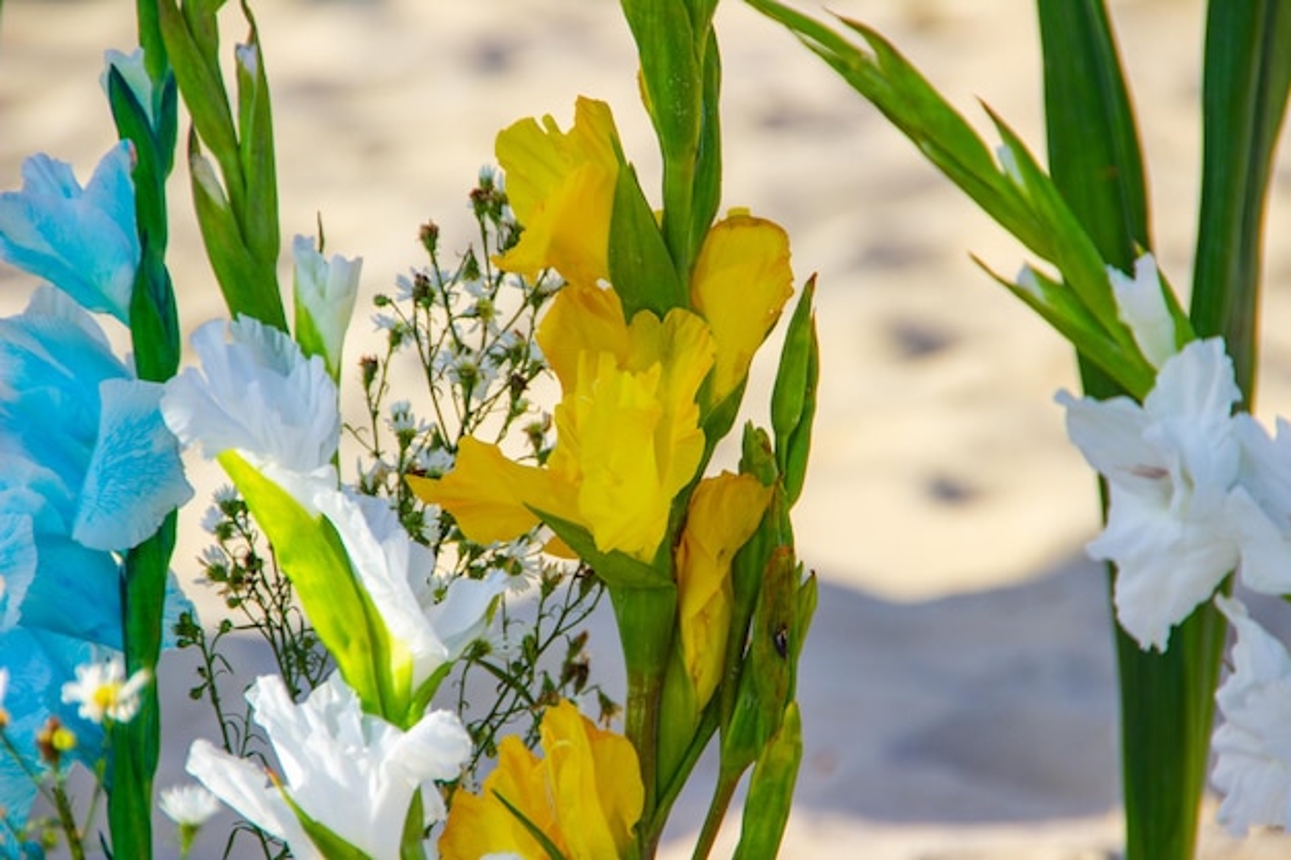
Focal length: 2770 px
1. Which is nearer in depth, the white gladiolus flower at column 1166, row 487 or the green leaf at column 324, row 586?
white gladiolus flower
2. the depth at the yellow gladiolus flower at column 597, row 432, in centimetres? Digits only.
81.0
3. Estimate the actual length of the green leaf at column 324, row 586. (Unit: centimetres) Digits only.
9.1
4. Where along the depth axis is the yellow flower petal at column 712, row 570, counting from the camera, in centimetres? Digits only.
83.3
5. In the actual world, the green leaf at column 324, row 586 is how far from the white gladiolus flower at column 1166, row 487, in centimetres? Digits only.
25.0
